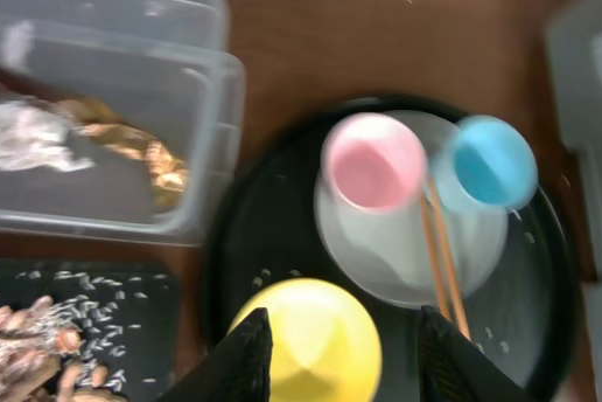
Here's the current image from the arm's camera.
<question>Tell me which way, left or right, the TCP should go for the pink cup at (x=373, y=163).</question>
<answer>Right</answer>
<question>How much lateral travel brings the tool tip in line with the black tray at (x=265, y=248) in m?</question>
<answer>Left: 0.075 metres</answer>
<question>Which way is the yellow bowl at (x=327, y=357) from the fingertips, left or right, and how far in m?</question>
<answer>Left: 0.017 metres</answer>
<question>How far ahead along the tool axis is the black tray at (x=265, y=248) from the TCP in m?</question>
<answer>About 0.220 metres</answer>
<question>How far is the yellow bowl at (x=327, y=357) beyond where the jaws currently end, along the gripper axis in m?</question>
<answer>About 0.166 metres</answer>
<question>how far do the fingers have to go forward to get to the pink cup at (x=373, y=163)
Use m.</question>
<answer>About 0.222 metres</answer>
